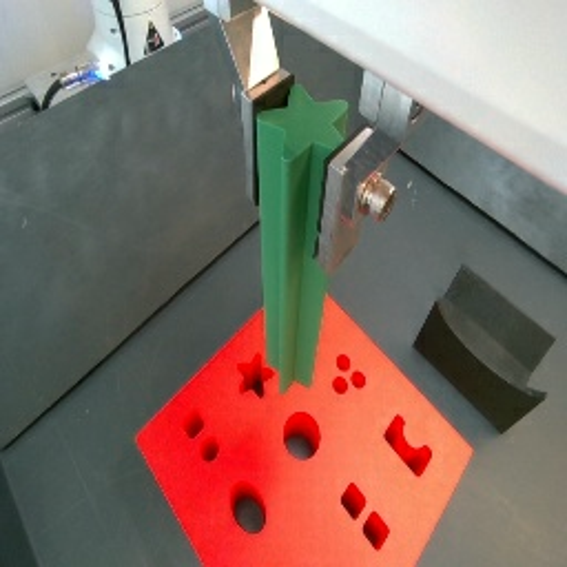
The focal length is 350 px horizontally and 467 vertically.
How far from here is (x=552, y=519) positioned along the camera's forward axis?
348mm

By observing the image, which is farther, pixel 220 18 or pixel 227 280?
pixel 227 280

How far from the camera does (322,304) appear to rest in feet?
0.58

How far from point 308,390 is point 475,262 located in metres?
0.31

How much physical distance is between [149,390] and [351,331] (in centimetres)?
23.6

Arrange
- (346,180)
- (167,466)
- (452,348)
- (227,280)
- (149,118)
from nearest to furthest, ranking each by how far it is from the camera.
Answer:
(346,180)
(167,466)
(452,348)
(149,118)
(227,280)

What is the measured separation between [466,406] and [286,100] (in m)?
0.37

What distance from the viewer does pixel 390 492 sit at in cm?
30.9

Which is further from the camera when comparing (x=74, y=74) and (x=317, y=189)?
(x=74, y=74)

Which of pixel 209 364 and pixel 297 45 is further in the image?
pixel 297 45

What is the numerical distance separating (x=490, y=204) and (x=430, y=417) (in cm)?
32.1

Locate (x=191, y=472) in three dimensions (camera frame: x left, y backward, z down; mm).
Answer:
(77, -313, 127)

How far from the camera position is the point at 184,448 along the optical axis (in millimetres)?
323

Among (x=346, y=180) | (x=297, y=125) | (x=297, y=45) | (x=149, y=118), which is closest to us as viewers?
(x=346, y=180)

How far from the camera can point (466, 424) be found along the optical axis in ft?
1.28

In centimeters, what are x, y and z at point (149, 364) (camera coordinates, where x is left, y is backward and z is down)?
(15.3, -41.5, 7.1)

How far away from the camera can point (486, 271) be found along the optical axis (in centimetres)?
49.2

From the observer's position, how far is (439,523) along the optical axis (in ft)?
1.13

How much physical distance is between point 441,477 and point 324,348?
14.1 centimetres

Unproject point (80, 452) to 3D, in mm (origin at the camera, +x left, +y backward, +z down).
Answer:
(209, -367, 134)

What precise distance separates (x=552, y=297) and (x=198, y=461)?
1.610 ft

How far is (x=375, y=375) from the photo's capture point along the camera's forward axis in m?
0.36

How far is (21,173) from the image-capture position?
0.35 metres
